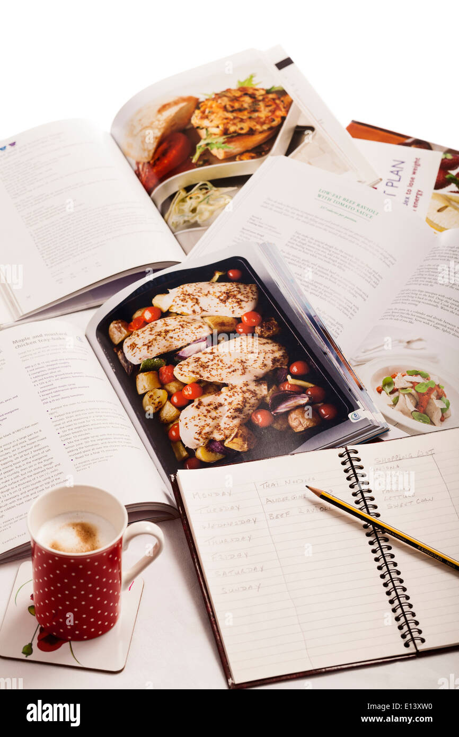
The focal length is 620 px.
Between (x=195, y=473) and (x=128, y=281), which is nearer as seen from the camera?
(x=195, y=473)

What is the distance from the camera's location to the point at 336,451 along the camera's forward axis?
26.9 inches

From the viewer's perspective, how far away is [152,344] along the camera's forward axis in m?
0.80

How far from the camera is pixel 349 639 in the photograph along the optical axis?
0.57 m

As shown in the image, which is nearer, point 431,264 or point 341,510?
point 341,510

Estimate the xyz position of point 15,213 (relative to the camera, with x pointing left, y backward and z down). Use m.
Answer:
(0.34, -0.98, -0.24)

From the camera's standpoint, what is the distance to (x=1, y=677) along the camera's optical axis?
0.54m

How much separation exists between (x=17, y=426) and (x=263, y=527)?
0.29 meters

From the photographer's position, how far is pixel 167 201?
3.43ft

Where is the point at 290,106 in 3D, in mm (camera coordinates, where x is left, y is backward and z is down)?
(-109, -1116, -469)

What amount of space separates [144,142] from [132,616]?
2.64 ft

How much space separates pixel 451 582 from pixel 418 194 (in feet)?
2.25

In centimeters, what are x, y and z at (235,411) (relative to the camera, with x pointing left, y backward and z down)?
(-1, -74, 5)

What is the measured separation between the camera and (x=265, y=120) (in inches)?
43.2

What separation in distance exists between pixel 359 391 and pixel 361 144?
2.02 feet

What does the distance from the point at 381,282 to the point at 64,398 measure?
478mm

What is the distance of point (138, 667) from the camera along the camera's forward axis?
0.56 metres

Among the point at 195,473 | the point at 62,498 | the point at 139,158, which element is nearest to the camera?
the point at 62,498

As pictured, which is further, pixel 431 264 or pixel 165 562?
pixel 431 264

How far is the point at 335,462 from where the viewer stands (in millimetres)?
674

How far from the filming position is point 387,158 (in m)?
1.14

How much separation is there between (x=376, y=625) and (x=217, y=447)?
249mm

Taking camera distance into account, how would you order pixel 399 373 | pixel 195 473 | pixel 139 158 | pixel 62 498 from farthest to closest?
pixel 139 158 → pixel 399 373 → pixel 195 473 → pixel 62 498
